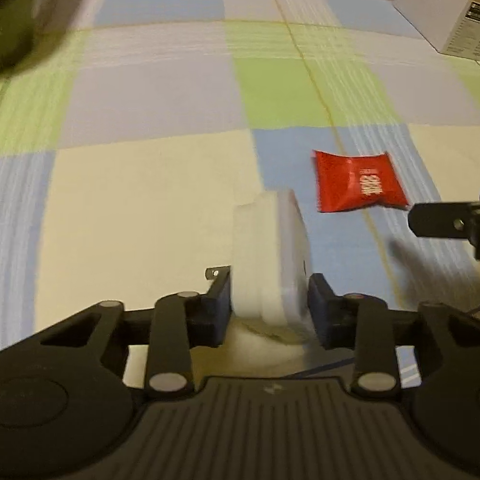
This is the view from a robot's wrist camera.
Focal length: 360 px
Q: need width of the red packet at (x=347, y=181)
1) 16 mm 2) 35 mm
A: 2
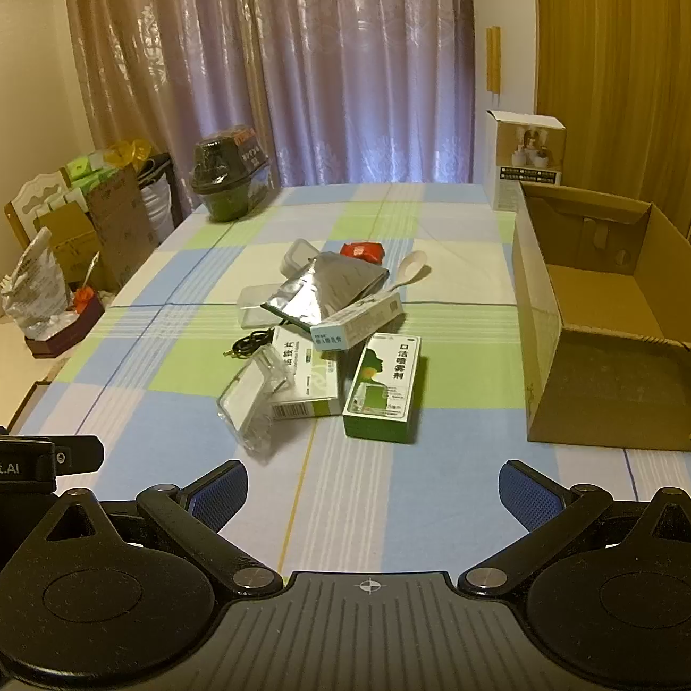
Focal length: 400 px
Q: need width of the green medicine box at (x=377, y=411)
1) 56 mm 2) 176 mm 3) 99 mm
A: 1
